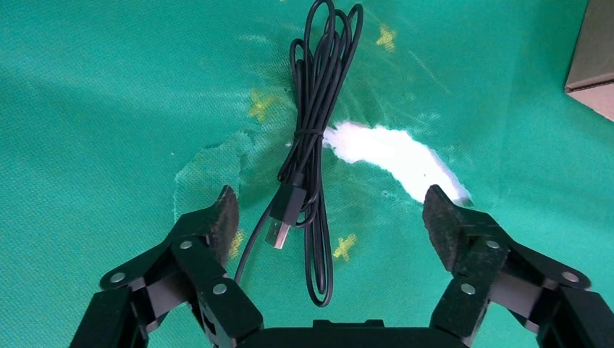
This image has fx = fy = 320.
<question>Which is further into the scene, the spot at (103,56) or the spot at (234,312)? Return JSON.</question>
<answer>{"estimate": "spot at (103,56)"}</answer>
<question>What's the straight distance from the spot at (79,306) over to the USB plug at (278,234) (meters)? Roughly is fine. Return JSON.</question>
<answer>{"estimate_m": 0.10}</answer>
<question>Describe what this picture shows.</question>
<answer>A bundled black USB cable lies on a green cloth between the two black fingers of a gripper, with a bright white patch beside it and part of a brown cardboard box in the upper right corner.</answer>
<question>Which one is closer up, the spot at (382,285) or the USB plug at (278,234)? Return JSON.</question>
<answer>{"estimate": "USB plug at (278,234)"}</answer>
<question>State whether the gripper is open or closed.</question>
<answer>It is open.</answer>
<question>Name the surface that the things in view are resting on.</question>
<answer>They are resting on a green cloth with a few small yellow marks.</answer>
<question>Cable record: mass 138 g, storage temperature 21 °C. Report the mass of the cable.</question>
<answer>The cable has a mass of 138 g.</answer>
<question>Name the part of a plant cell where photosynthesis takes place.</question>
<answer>Photosynthesis takes place in the chloroplasts.</answer>
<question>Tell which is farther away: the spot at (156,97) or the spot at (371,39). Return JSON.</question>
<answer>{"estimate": "spot at (371,39)"}</answer>
